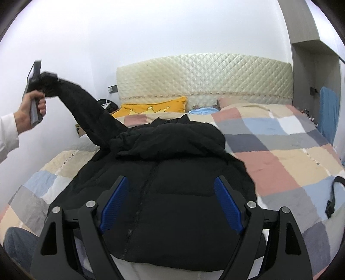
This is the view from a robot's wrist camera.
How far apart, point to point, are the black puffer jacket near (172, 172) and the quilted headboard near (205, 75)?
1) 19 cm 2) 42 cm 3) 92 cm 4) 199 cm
3)
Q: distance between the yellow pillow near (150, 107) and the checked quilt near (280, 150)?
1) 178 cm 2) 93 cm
2)
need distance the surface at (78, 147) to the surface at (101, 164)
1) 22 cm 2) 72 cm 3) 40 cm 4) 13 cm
3)
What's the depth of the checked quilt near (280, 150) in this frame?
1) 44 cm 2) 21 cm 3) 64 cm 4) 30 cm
1)
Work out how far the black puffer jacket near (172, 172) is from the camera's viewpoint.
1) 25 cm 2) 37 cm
2)
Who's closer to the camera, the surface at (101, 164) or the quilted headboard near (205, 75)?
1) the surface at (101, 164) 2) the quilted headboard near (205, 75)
1)
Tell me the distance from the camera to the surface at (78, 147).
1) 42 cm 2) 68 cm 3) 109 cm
2)
